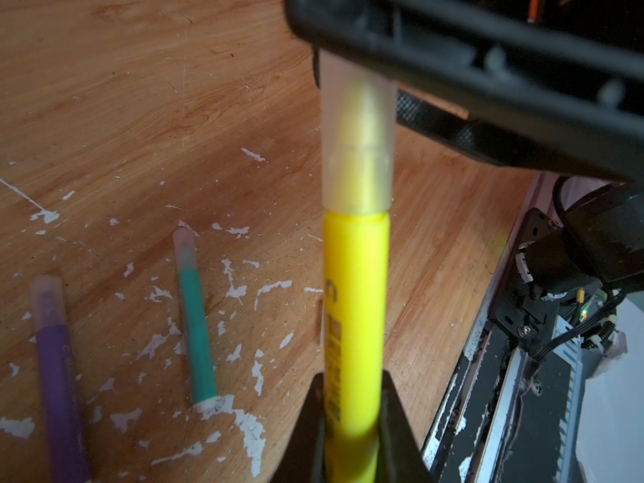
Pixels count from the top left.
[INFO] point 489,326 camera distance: 0.283 meters.
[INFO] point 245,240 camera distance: 0.265 meters.
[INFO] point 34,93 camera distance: 0.284 meters.
